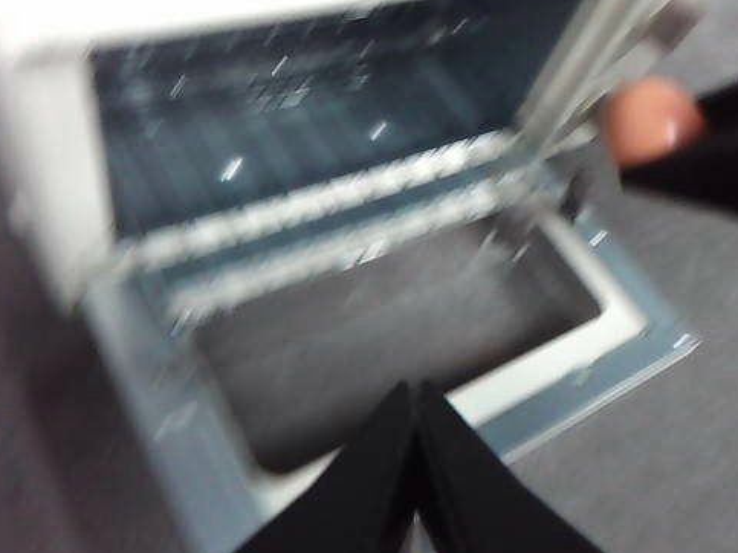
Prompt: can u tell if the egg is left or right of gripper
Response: right

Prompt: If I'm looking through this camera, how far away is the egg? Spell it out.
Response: thirty-three centimetres

